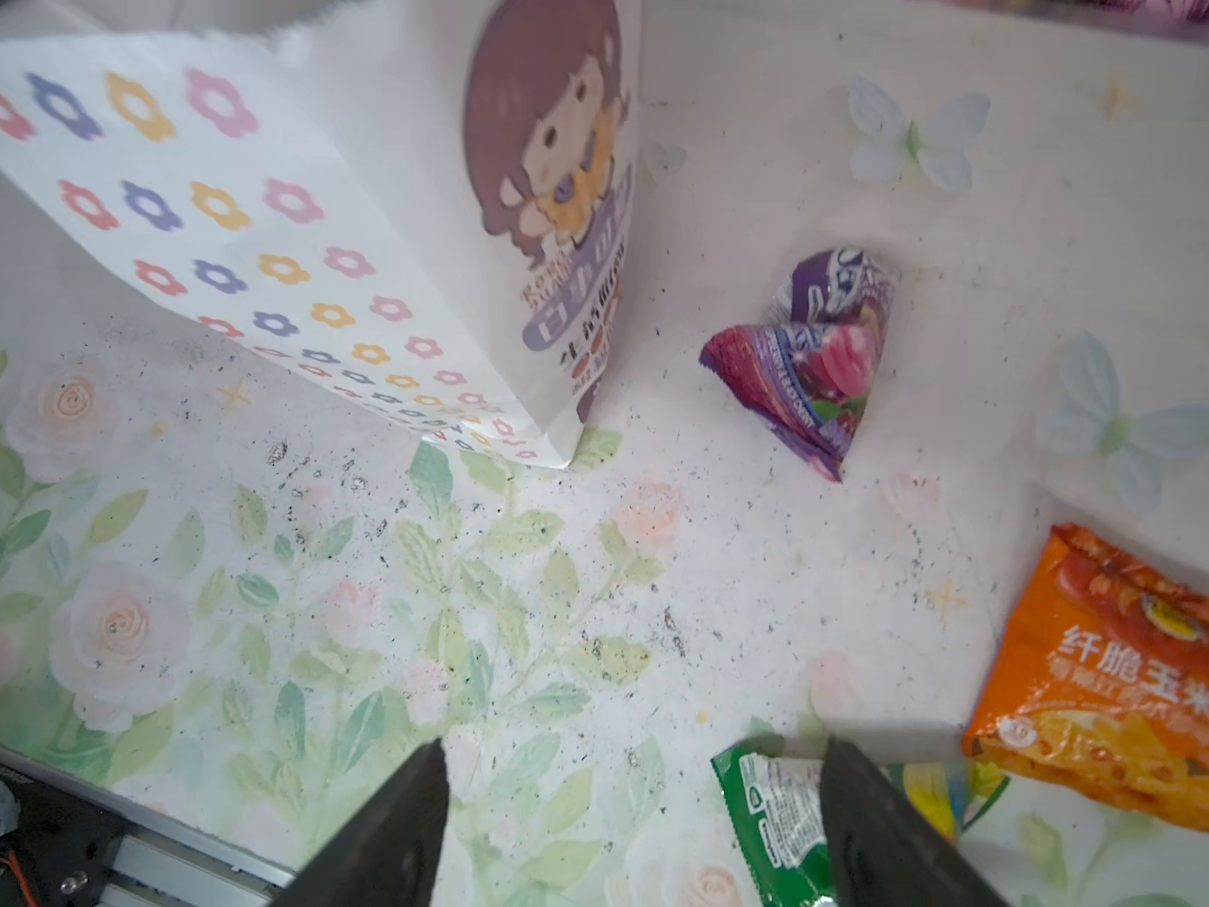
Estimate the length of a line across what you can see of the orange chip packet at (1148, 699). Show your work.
True size ≈ 12.2 cm
Endpoints: (1108, 803), (1191, 590)
Size in pixels = √((1191 − 1108)² + (803 − 590)²) = 229 px
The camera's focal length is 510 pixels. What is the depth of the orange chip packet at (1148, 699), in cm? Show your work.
Distance from the camera = focal length × true size ÷ size in pixels = 510 × 12.2 ÷ 229 = 27.2 cm
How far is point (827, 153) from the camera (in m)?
0.384
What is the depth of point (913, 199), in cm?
37.3
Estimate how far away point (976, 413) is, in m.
0.346
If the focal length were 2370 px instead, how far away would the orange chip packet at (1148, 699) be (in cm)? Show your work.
Distance from the camera = focal length × true size ÷ size in pixels = 2370 × 12.2 ÷ 229 = 126.3 cm
